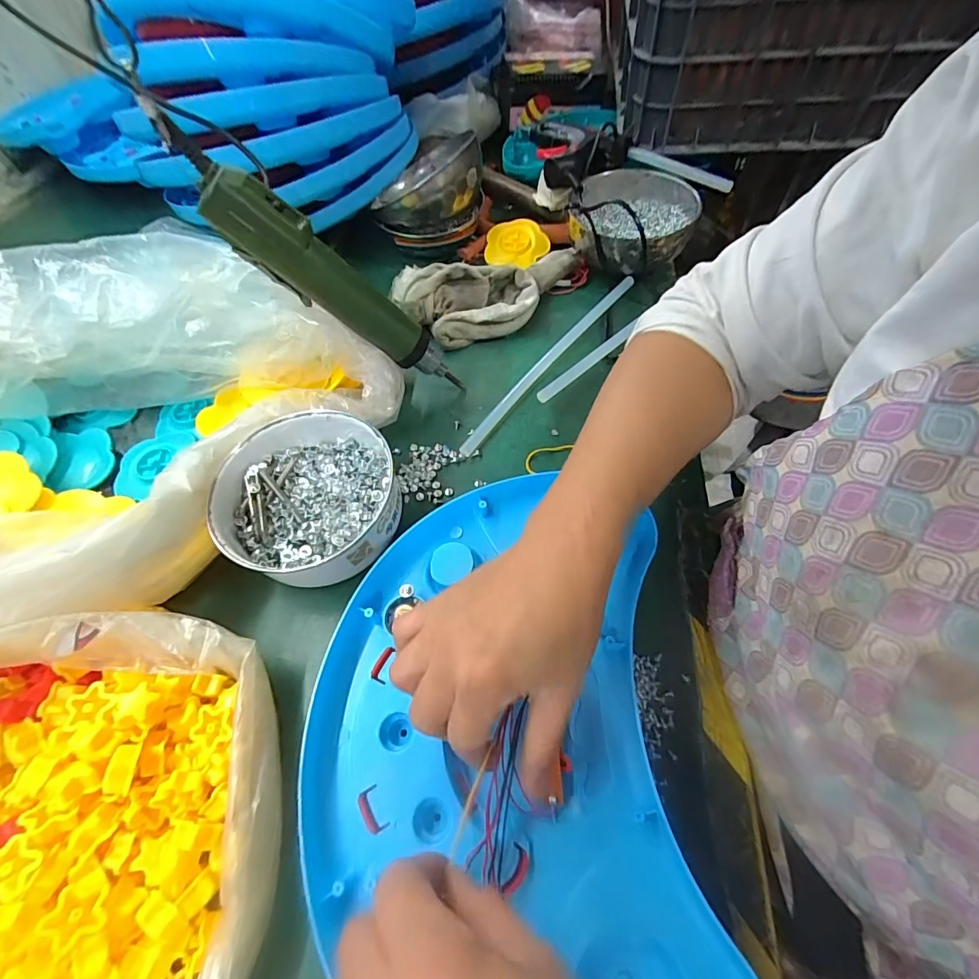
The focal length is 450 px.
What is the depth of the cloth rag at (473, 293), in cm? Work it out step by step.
Endpoints: (392, 284), (579, 262)
Real span ≈ 21.0 cm
Span in pixels = √((579 - 392)² + (284 - 262)²) = 188 px
Distance = focal length × real span / span in pixels = 450 × 21.0 / 188 = 50.3 cm
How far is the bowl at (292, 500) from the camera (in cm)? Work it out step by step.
Endpoints: (208, 500), (401, 498)
Real span ≈ 15.9 cm
Span in pixels = √((401 - 208)² + (500 - 498)²) = 193 px
Distance = focal length × real span / span in pixels = 450 × 15.9 / 193 = 37.1 cm
